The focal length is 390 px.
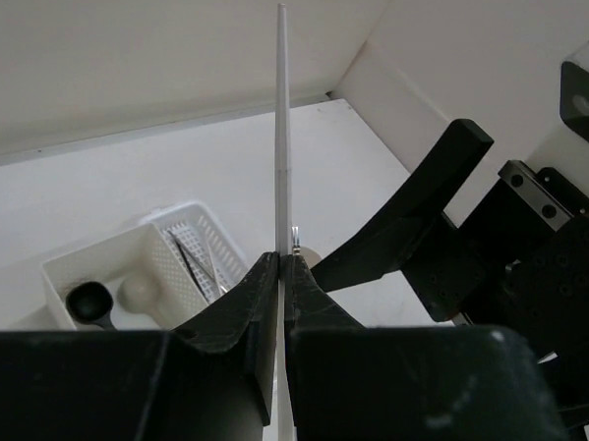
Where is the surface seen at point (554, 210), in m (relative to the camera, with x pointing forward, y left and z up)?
(0.164, -0.112, 0.004)

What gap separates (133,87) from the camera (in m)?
0.580

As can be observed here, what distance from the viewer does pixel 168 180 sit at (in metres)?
0.601

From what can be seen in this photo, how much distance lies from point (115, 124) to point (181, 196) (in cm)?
17.0

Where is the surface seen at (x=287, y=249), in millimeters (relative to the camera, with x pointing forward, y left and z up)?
(146, 3, -11)

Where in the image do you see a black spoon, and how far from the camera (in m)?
(88, 302), 0.431 m

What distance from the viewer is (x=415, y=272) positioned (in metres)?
0.224

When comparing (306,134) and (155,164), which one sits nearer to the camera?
(155,164)

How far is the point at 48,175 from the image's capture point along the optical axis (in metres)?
0.522

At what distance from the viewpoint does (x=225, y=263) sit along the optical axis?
0.552 m

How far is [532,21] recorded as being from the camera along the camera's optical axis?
0.639m

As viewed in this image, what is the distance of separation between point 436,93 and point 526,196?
0.700 meters

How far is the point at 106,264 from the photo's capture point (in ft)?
1.453

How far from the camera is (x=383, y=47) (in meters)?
0.843

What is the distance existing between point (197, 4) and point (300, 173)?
1.084 ft

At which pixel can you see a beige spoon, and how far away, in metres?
(141, 292), 0.463 metres

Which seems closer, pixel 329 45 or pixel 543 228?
pixel 543 228

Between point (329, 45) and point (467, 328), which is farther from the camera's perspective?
point (329, 45)

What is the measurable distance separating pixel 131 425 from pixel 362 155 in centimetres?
85.4
